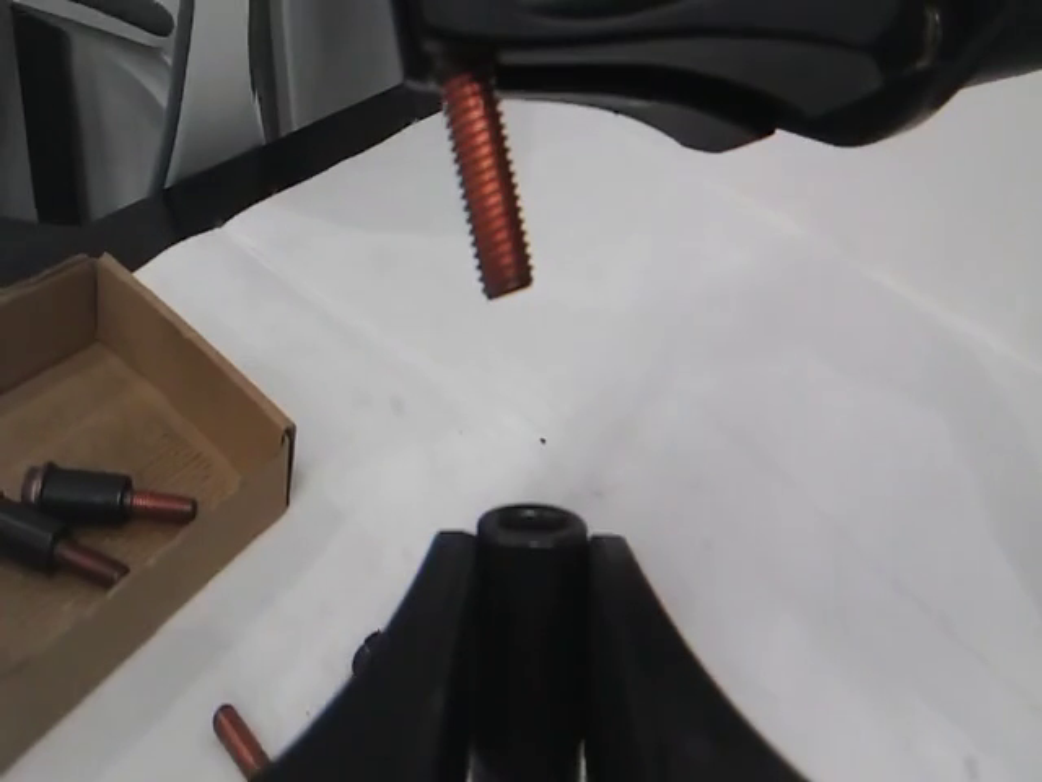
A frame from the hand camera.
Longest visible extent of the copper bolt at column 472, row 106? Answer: At its longest, the copper bolt at column 472, row 106 measures roughly 32 millimeters.
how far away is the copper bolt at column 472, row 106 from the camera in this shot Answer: In camera coordinates, the copper bolt at column 472, row 106 has a depth of 118 millimeters.
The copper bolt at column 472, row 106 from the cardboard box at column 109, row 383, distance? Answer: The distance of the copper bolt at column 472, row 106 from the cardboard box at column 109, row 383 is about 343 millimeters.
